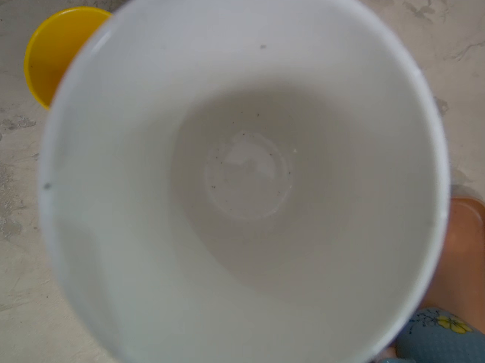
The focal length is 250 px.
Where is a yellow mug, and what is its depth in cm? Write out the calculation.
Position in the image: (64, 31)
Endpoints: (29, 88), (83, 6)
Span in the image = √((83 − 29)² + (88 − 6)²) = 98 px
True span ≈ 6.9 cm
Distance from the camera = focal length × true span / span in the image = 250 × 6.9 / 98 = 17.6 cm
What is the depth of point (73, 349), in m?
0.253
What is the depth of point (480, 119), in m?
0.309
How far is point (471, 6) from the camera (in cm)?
32.3
